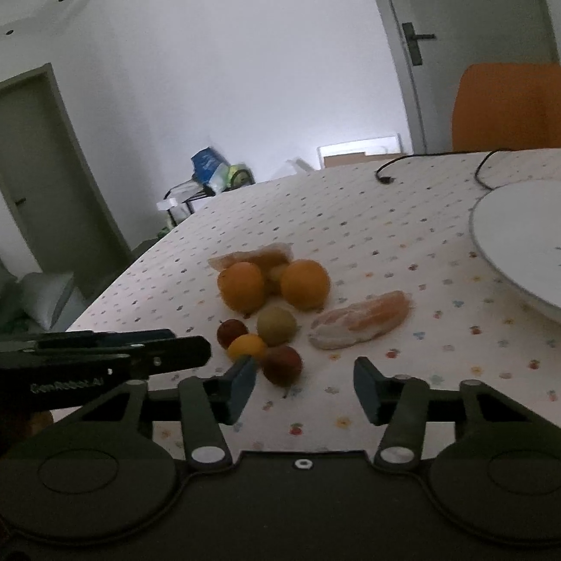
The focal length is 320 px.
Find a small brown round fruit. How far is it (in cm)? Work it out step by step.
Pixel: (230, 330)
Edges: (217, 340), (242, 322)
Size in the image = √((242 - 217)² + (340 - 322)²) = 31 px
Physical size ≈ 2.3 cm
Distance from the camera = focal length × physical size / size in the image = 320 × 2.3 / 31 = 23.7 cm
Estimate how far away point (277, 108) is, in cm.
161.7
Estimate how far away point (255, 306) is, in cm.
25.9
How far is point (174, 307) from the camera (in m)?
0.312
